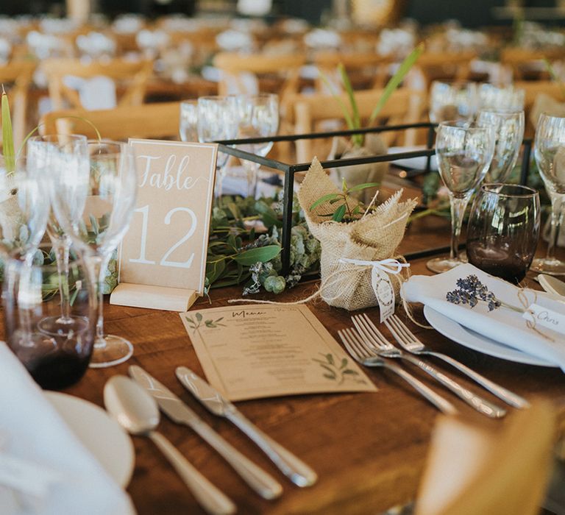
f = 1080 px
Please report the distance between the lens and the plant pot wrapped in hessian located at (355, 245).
41.9 inches

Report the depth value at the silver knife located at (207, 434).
33.3 inches

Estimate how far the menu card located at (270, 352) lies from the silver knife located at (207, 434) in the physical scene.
6.2 inches

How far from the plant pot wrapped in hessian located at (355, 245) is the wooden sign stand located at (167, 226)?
7.8 inches

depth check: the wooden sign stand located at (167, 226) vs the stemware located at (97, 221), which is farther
the wooden sign stand

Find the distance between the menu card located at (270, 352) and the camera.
38.8 inches

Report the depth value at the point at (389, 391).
37.0 inches

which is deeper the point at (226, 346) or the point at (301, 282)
the point at (301, 282)

